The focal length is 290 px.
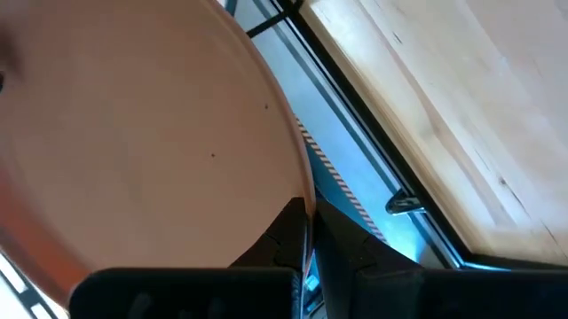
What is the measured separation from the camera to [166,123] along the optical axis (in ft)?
0.42

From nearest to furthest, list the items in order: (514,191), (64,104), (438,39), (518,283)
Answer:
(518,283), (64,104), (438,39), (514,191)

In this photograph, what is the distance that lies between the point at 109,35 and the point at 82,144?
0.06 m

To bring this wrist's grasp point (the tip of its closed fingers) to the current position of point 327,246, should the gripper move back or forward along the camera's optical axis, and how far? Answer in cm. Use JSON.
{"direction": "back", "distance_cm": 2.9}

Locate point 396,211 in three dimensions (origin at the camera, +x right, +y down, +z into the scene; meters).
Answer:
(0.175, 0.079, 0.455)

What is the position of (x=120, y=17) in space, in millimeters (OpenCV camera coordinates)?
(-66, -58, 113)

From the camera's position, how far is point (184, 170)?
0.441ft

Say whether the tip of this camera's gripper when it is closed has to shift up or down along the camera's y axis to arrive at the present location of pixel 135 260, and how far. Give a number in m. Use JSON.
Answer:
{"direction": "down", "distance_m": 0.036}

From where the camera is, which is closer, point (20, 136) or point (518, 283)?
point (518, 283)

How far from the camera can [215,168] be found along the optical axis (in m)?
0.13

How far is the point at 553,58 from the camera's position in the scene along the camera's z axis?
0.23 metres

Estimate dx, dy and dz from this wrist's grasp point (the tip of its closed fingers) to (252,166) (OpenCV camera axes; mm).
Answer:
(-24, -17, 7)

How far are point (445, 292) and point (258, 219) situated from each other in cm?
9.3

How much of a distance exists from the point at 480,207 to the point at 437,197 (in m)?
0.06

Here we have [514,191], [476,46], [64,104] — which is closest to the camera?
[64,104]

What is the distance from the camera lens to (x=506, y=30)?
23.7 cm

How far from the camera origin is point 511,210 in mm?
334

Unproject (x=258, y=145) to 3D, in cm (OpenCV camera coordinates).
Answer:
(-1.1, -0.6, 11.1)

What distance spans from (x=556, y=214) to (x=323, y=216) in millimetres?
344

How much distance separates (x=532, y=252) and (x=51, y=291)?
0.47m

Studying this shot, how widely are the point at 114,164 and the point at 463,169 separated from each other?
37.2 centimetres

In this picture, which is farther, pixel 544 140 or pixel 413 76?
pixel 413 76

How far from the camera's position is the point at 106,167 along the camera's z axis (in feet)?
0.49

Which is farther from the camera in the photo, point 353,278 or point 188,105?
point 188,105

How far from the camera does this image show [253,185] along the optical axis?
0.391 ft

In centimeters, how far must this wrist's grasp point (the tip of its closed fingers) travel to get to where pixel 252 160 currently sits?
3.1

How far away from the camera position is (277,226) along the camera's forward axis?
80mm
